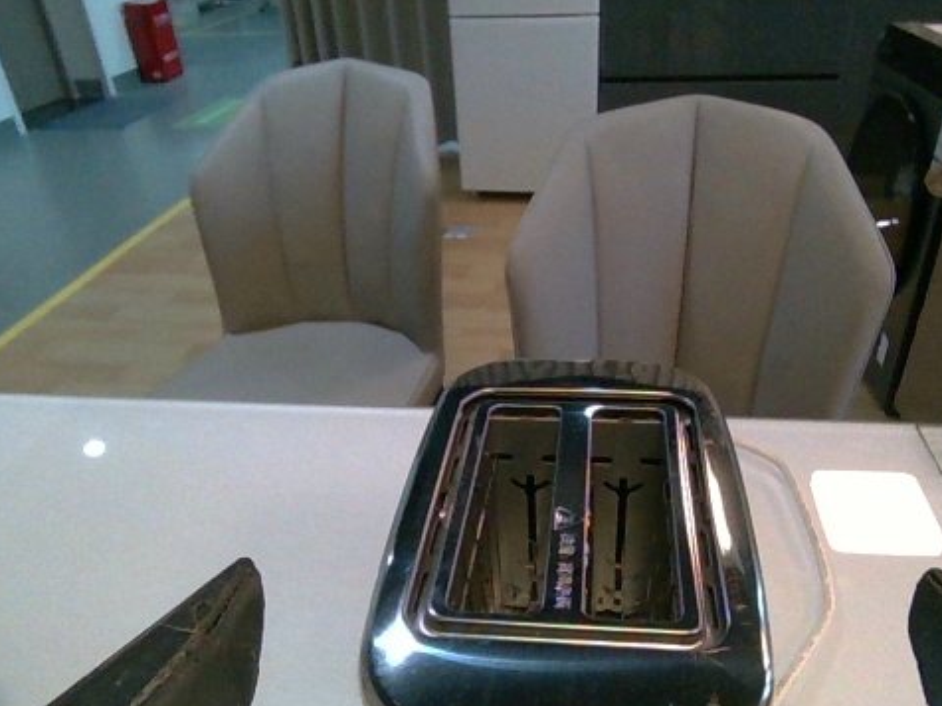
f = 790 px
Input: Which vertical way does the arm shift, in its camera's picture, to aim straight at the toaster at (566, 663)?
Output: Down
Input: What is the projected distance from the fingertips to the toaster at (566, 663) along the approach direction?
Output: Around 12.1cm
